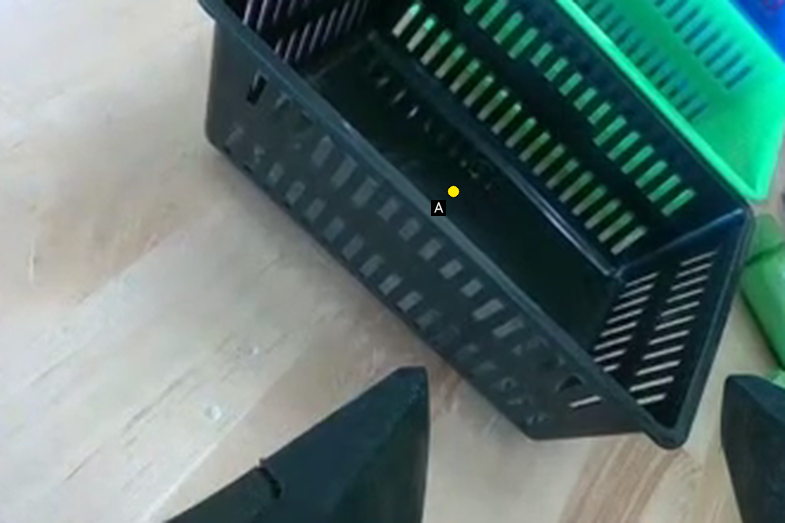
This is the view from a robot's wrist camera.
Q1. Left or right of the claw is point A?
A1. Left.

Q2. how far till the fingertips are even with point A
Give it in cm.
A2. Approximately 16.8 centimeters.

